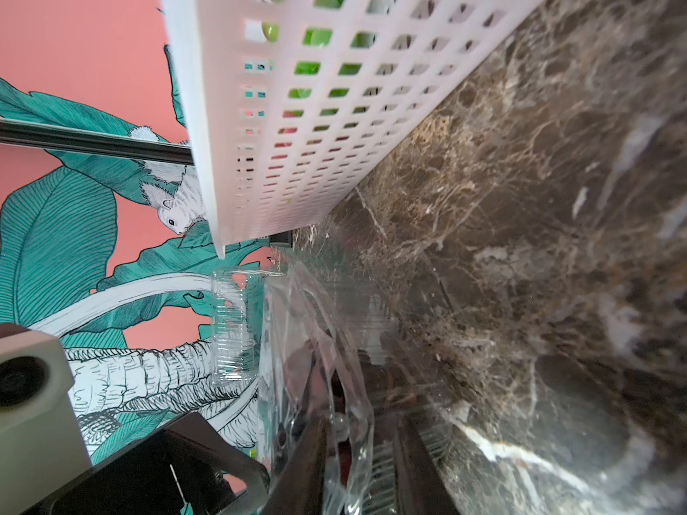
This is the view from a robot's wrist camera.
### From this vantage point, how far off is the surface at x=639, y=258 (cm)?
The depth is 7.2 cm.

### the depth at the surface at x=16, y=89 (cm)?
Its depth is about 54.0 cm.

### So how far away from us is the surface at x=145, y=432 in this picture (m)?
That's 0.640 m.

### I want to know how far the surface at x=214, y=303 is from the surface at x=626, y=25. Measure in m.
The distance is about 0.766 m.

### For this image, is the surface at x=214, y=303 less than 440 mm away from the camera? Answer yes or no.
No.

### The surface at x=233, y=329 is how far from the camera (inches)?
Looks like 28.4 in.

